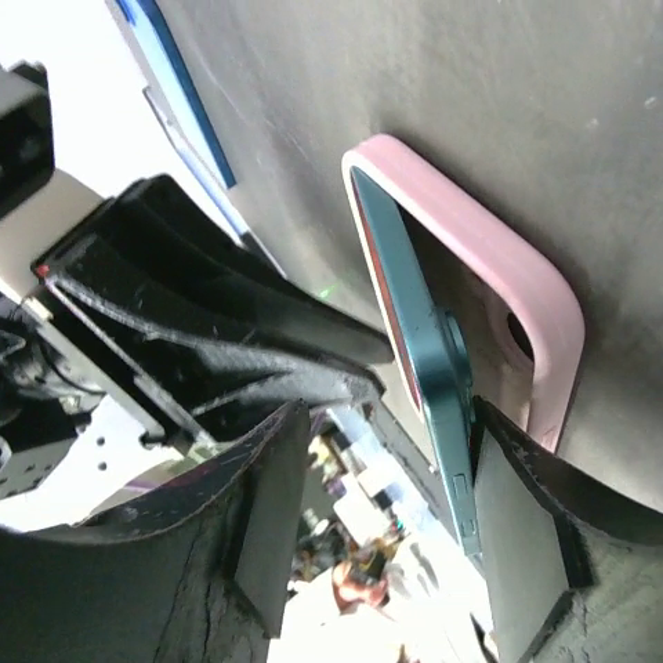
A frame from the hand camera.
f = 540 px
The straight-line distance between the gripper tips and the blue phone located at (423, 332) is four centimetres.
